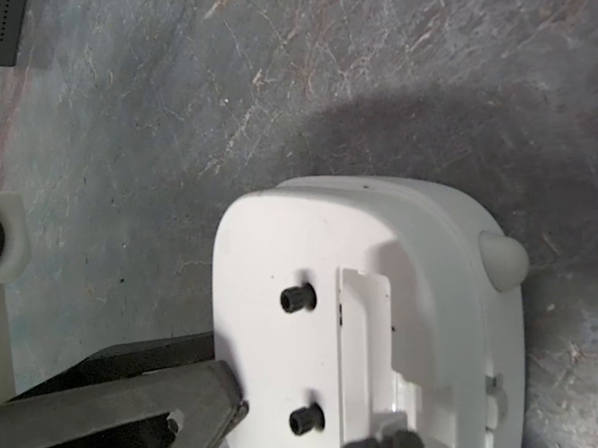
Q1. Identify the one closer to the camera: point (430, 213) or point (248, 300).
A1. Point (430, 213).

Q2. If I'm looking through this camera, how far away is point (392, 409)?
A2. 12.2 centimetres.

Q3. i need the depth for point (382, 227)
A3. 11.9 centimetres.

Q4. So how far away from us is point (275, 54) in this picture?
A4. 19.9 centimetres.

